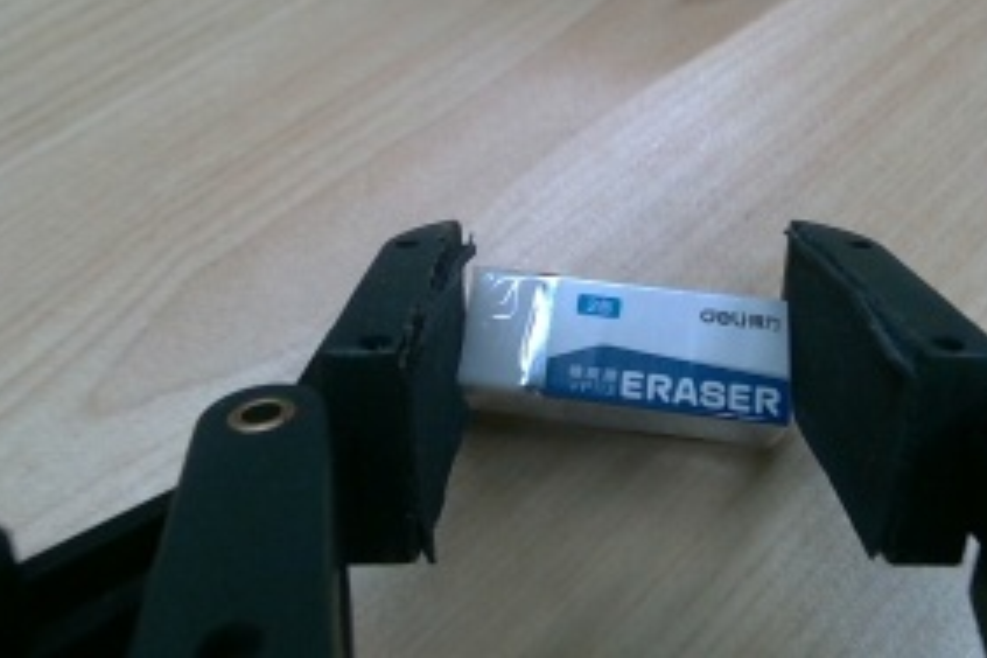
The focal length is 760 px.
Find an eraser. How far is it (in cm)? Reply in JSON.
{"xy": [624, 355], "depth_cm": 9.0}
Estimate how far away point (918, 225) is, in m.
0.127
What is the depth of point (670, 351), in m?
0.090
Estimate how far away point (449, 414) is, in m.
0.086
